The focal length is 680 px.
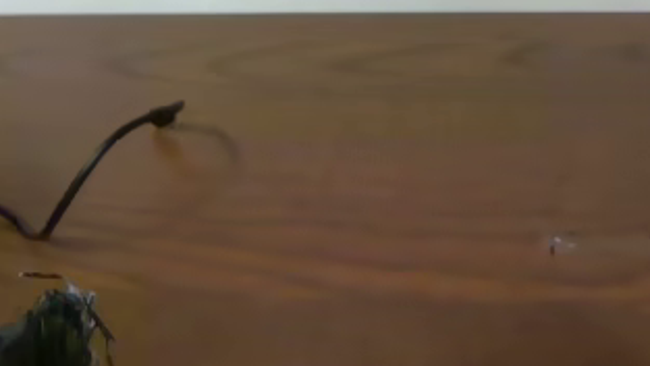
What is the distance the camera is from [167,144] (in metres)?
0.459

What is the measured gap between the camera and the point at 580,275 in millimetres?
317

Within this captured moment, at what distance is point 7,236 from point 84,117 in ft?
0.406

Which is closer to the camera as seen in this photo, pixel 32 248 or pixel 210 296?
pixel 210 296

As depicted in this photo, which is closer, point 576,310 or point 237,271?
point 576,310

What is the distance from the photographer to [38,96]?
0.536m

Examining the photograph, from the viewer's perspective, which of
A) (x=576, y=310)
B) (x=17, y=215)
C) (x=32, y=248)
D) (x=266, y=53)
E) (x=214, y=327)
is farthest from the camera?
(x=266, y=53)

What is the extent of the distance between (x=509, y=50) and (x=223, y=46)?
0.775ft

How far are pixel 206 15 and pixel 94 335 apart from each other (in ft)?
1.210

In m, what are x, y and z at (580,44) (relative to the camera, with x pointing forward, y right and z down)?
(0.499, 0.200, -0.107)

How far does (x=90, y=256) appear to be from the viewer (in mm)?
379

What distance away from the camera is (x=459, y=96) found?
461 mm

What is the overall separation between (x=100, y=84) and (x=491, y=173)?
1.043 ft

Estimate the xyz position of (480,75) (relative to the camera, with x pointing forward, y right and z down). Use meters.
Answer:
(0.479, 0.114, -0.078)

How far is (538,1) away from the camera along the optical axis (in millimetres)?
542

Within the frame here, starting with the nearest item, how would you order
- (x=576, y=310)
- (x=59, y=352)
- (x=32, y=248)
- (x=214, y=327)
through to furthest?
(x=59, y=352), (x=576, y=310), (x=214, y=327), (x=32, y=248)

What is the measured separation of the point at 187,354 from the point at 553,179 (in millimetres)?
213

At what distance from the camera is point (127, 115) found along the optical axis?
496 millimetres

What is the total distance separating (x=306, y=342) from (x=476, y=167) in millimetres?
150

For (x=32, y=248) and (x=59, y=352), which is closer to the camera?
(x=59, y=352)

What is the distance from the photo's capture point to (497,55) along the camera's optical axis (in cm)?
50.2

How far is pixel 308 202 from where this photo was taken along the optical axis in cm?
39.0

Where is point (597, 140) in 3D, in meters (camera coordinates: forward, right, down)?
(0.400, 0.169, -0.026)
